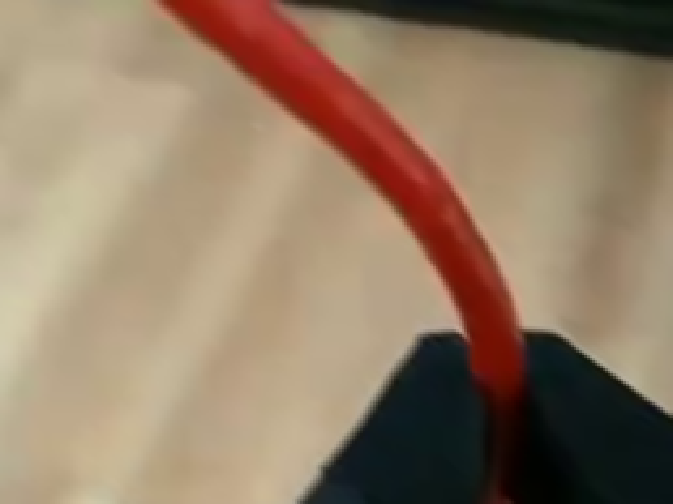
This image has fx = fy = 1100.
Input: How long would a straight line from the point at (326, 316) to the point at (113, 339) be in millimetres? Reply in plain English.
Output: Around 63 mm.
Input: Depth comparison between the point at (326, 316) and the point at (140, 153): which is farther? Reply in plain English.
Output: The point at (140, 153), by depth.
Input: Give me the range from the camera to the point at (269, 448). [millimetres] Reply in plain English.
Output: 297 mm from the camera.
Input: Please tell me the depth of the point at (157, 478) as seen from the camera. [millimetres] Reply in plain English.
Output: Estimated at 293 mm.
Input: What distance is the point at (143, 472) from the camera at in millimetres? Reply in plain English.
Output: Estimated at 295 mm.
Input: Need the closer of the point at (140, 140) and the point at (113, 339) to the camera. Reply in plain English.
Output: I'd say the point at (113, 339).
